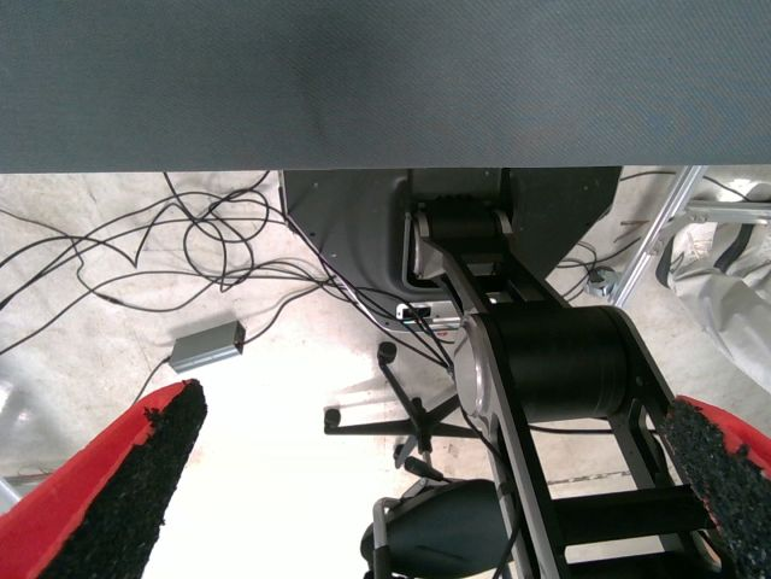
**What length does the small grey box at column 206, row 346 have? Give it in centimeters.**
22.6

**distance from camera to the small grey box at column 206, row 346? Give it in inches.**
52.4

